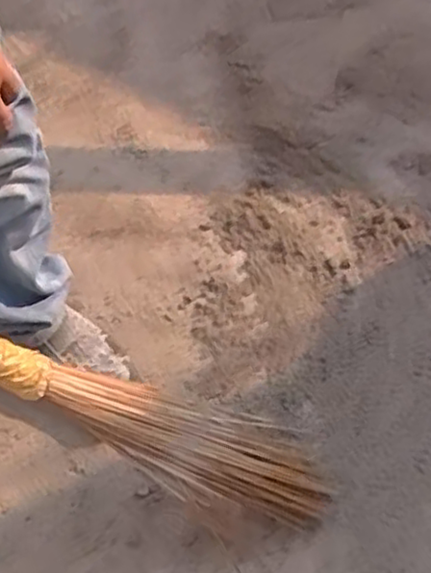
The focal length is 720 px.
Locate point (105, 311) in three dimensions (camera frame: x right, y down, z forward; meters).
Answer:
(-0.157, 0.035, 1.017)

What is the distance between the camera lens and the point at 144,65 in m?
1.260

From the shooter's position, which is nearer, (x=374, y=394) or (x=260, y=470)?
(x=260, y=470)

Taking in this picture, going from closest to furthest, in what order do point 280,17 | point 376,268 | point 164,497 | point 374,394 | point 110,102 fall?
1. point 164,497
2. point 374,394
3. point 376,268
4. point 110,102
5. point 280,17

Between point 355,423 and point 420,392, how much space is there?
105 mm

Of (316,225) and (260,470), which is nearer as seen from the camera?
(260,470)

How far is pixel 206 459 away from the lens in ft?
2.507

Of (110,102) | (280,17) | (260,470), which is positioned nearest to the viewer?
(260,470)

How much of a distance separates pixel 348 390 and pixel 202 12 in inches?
28.50

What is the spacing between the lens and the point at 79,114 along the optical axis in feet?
3.869

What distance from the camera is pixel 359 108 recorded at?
122.0 centimetres

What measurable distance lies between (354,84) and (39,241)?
2.182ft

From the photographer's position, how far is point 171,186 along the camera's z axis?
113.1 cm

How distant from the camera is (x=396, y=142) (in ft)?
3.912

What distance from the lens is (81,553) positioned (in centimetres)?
85.4

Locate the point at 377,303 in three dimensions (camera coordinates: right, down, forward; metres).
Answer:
(0.231, 0.028, 1.067)

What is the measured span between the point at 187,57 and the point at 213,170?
24.0 cm

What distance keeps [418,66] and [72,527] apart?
0.925 metres

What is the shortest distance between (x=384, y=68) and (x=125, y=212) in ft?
1.647

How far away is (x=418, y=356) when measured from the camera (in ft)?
3.361

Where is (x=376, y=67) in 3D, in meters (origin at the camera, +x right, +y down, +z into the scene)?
(0.258, -0.350, 1.276)

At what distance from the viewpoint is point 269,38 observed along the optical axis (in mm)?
1280

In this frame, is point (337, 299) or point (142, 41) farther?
point (142, 41)
